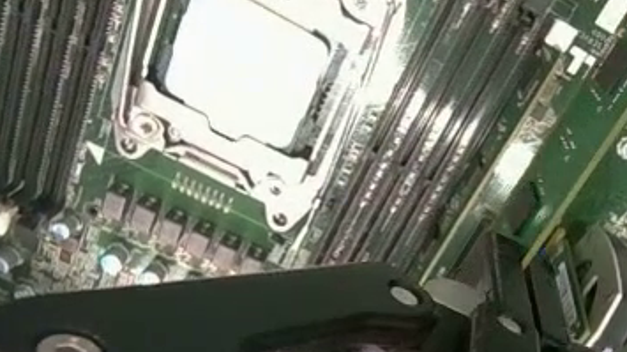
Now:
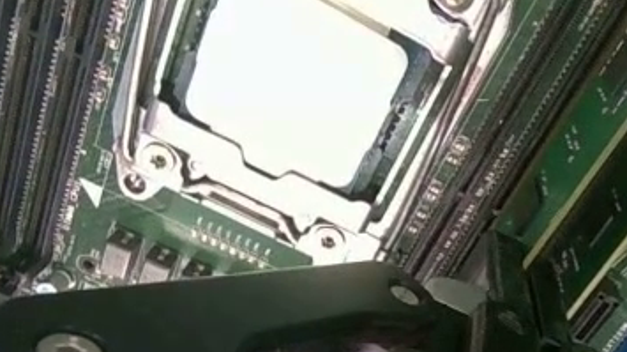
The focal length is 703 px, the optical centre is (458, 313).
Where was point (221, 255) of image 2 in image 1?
[195, 203]
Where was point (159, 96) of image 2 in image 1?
[146, 78]
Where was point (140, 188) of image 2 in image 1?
[132, 149]
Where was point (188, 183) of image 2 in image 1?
[168, 144]
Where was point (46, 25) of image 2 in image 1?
[63, 25]
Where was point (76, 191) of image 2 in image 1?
[84, 152]
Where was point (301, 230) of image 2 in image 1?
[255, 182]
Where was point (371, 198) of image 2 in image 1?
[307, 156]
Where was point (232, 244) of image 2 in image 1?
[203, 194]
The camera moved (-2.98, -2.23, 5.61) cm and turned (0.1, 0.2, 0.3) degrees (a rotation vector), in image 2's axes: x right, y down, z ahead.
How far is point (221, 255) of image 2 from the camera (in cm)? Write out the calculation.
Same point in image 1: (195, 203)
Lens distortion: small
With the camera's turn undone = (195, 203) rotated by (-0.1, -0.2, -0.3) degrees = (192, 205)
Shift in y = 205 - 255 = -50 px
Pixels from centre = 205 - 313 = -108 px
Depth = (focal length · move down - pixels from centre · move ahead) / shift = (703 · (-2.23) - (-108) · 5.61) / (-50) = (-1567.69 - (-605.88)) / (-50) = -961.81 / (-50) = 19.2 cm
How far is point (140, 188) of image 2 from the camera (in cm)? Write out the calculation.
Same point in image 1: (132, 149)
Lens distortion: small
With the camera's turn undone = (132, 149) rotated by (-0.1, -0.2, -0.3) degrees = (128, 152)
Shift in y = 152 - 188 = -36 px
Pixels from centre = 152 - 313 = -161 px
Depth = (focal length · move down - pixels from centre · move ahead) / shift = (703 · (-2.23) - (-161) · 5.61) / (-36) = (-1567.69 - (-903.21)) / (-36) = -664.48 / (-36) = 18.5 cm
